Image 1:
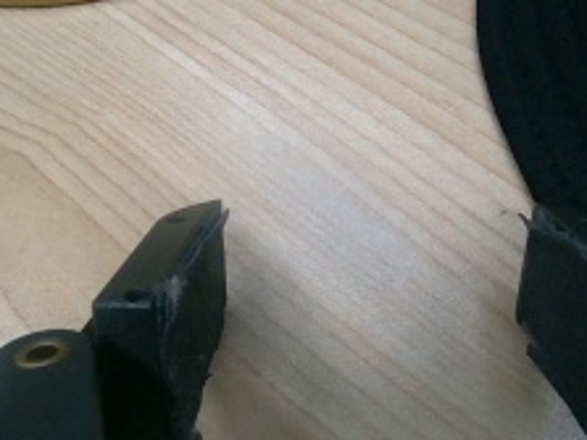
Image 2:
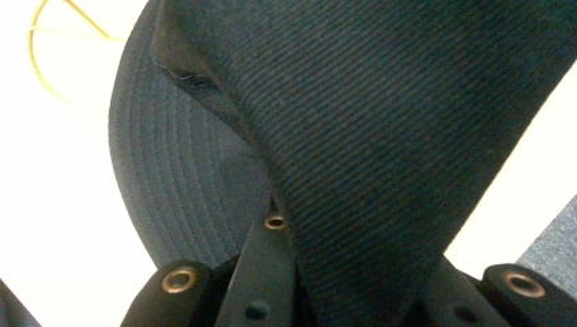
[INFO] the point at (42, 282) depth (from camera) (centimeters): 27.7
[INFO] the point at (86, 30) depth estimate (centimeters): 30.4
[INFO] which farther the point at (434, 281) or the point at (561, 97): point at (561, 97)
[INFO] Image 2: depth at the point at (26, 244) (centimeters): 28.1
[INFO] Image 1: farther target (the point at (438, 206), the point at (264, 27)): point at (264, 27)
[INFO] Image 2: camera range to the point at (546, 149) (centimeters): 30.7
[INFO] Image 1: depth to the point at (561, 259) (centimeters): 7.9
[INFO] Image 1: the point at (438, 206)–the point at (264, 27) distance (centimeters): 6.9
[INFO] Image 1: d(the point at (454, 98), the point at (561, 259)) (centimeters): 6.7
